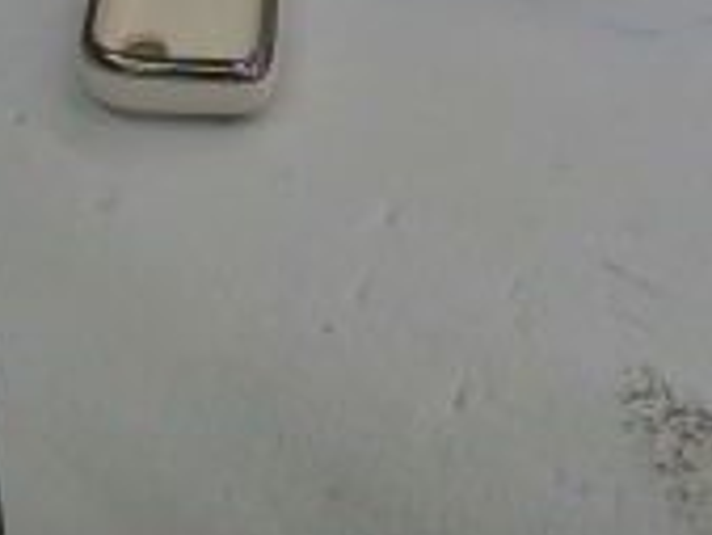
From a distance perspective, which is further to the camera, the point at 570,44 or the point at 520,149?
the point at 570,44

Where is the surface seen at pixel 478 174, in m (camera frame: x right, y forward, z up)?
(0.025, 0.189, 0.019)

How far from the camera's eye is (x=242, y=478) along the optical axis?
14.6cm

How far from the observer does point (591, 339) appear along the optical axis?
0.166 m

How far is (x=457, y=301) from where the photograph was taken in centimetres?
17.0

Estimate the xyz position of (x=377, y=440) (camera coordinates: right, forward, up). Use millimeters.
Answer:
(3, 152, -29)

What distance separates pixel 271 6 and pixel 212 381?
8.4 cm

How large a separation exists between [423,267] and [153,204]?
54 mm

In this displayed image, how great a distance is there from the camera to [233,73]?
184 mm

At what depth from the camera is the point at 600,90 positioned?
20.7 cm

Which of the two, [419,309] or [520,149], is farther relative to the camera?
[520,149]

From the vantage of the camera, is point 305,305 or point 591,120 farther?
point 591,120

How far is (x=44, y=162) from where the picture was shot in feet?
0.606

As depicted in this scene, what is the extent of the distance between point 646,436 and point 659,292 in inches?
1.23

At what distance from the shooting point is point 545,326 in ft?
0.550

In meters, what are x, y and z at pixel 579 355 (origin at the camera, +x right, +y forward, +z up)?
(0.040, 0.164, -0.016)

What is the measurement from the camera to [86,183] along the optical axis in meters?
0.182

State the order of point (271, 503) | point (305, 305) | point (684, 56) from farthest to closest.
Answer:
1. point (684, 56)
2. point (305, 305)
3. point (271, 503)

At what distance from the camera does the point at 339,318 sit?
16.6 centimetres

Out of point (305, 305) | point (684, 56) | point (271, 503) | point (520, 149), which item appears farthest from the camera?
point (684, 56)

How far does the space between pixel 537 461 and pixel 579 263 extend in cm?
4.4

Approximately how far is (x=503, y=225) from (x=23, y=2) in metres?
0.124
